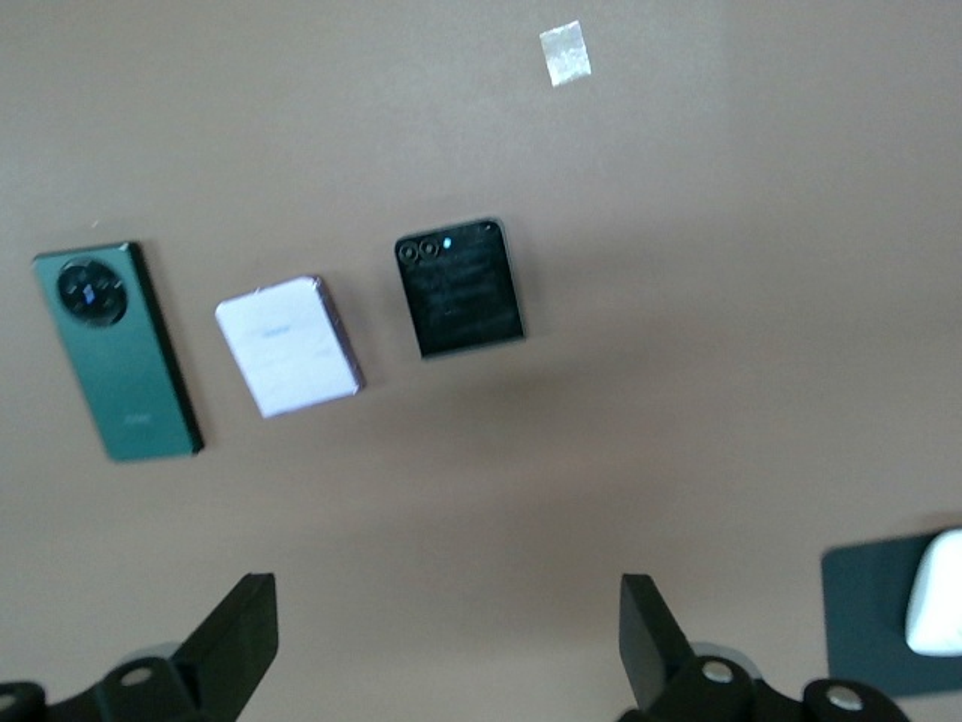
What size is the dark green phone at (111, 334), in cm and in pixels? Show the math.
Actual span ≈ 15.5 cm
Endpoints: (84, 248), (151, 457)
Span in pixels = √((151 − 84)² + (457 − 248)²) = 219 px
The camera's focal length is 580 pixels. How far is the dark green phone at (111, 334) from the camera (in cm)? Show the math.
Depth = focal length × actual span ÷ span in pixels = 580 × 15.5 ÷ 219 = 41.1 cm
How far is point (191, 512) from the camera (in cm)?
45.8
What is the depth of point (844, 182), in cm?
36.0
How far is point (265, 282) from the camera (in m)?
0.397
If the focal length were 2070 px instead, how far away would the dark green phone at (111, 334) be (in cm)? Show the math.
Depth = focal length × actual span ÷ span in pixels = 2070 × 15.5 ÷ 219 = 146.5 cm
